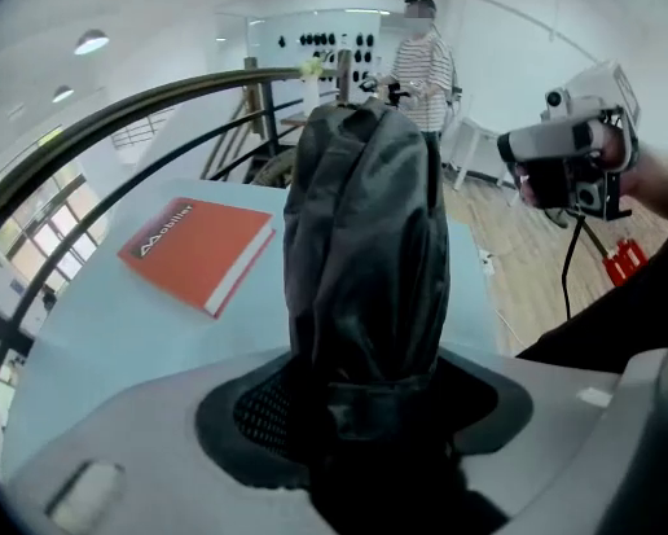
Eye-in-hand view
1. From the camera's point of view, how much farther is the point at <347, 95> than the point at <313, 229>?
~1.829 metres.
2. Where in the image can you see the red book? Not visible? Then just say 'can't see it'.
<197, 250>
